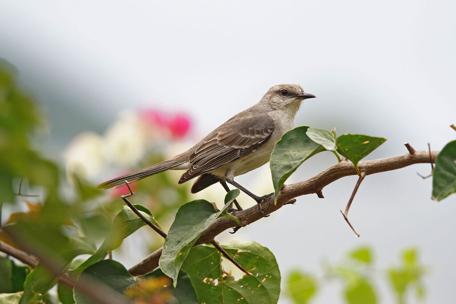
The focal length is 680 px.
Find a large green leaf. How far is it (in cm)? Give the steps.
Position in the image: (189, 232)
Endpoints: (161, 269), (236, 189)
Span in the image = √((236 - 161)² + (269 - 189)²) = 110 px
Physical span ≈ 10.8 cm
Depth = focal length × physical span / span in the image = 680 × 10.8 / 110 = 66.8 cm
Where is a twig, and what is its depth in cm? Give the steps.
Position in the image: (295, 193)
Endpoints: (128, 270), (436, 152)
Span in the image = √((436 - 128)² + (270 - 152)²) = 330 px
Physical span ≈ 32.4 cm
Depth = focal length × physical span / span in the image = 680 × 32.4 / 330 = 66.8 cm
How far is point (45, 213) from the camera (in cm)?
46.6
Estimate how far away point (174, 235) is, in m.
0.665
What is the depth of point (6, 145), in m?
0.465
